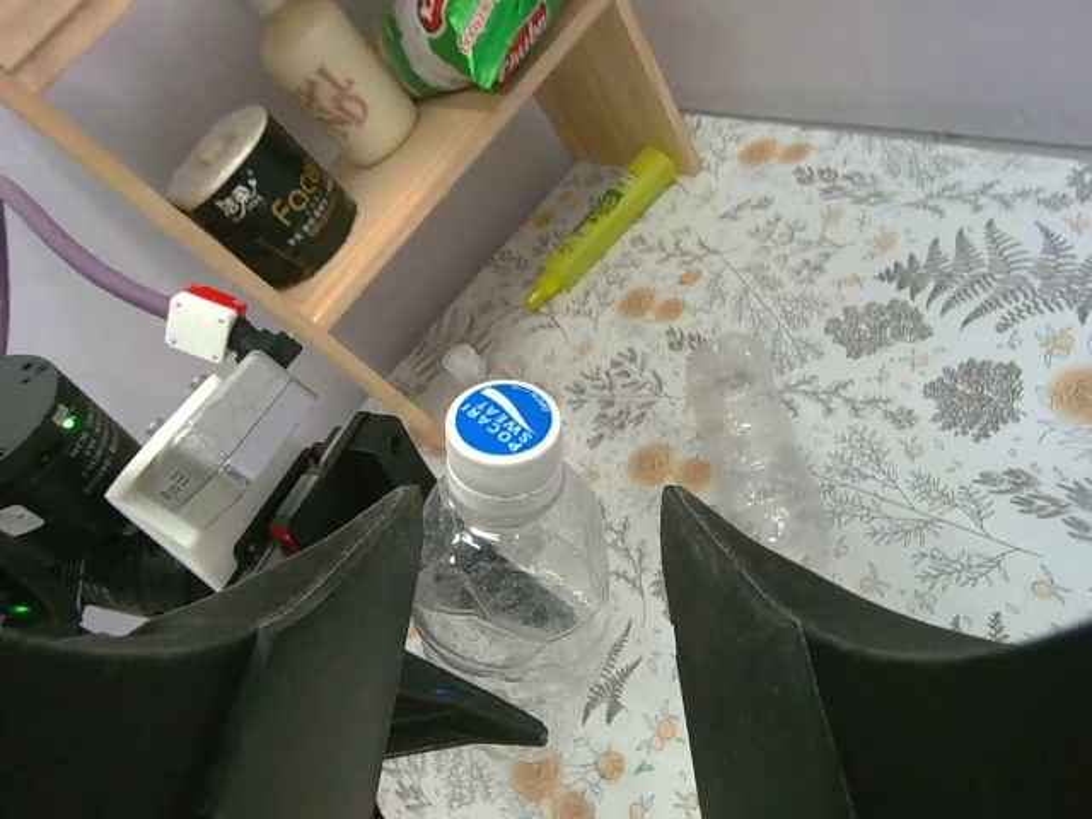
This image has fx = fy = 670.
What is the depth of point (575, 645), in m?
0.219
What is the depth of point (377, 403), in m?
0.776
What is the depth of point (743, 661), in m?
0.085
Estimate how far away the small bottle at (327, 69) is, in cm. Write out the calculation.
Physical span ≈ 7.2 cm
Endpoints: (295, 96), (364, 41)
Span in pixels = sqrt((364 - 295)^2 + (96 - 41)^2) = 88 px
Distance from the camera = focal length * physical span / span in pixels = 670 * 7.2 / 88 = 54.8 cm
